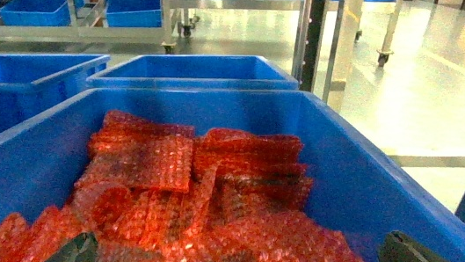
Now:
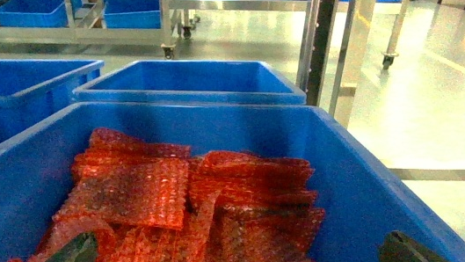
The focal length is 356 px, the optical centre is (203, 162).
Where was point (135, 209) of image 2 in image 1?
[147, 176]
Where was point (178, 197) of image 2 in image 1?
[184, 166]
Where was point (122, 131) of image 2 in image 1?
[132, 113]
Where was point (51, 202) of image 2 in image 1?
[72, 172]
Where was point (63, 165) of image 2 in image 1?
[80, 142]
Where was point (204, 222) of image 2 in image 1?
[207, 186]
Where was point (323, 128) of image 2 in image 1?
[314, 110]
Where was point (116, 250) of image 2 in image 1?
[132, 206]
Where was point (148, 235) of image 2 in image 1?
[159, 198]
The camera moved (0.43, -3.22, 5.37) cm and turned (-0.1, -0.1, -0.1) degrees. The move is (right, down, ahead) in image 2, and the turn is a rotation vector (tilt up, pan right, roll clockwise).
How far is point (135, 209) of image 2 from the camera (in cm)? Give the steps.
Match in image 1: (147, 176)
Lens distortion: small
With the camera's turn undone = (147, 176) rotated by (0.1, 0.1, 0.1) degrees = (148, 175)
Parallax in y = 175 - 209 = -34 px
Pixels from centre = 175 - 162 = 13 px
Depth = (focal length · move down - pixels from centre · move ahead) / parallax = (356 · (-3.22) - 13 · 5.37) / (-34) = (-1146.32 - 69.81) / (-34) = -1216.13 / (-34) = 35.8 cm
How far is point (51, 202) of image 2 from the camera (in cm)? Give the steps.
Match in image 1: (72, 172)
Lens distortion: small
With the camera's turn undone = (72, 172) rotated by (0.1, 0.1, 0.1) degrees = (73, 171)
Parallax in y = 171 - 202 = -31 px
Pixels from centre = 171 - 162 = 9 px
Depth = (focal length · move down - pixels from centre · move ahead) / parallax = (356 · (-3.22) - 9 · 5.37) / (-31) = (-1146.32 - 48.33) / (-31) = -1194.65 / (-31) = 38.5 cm
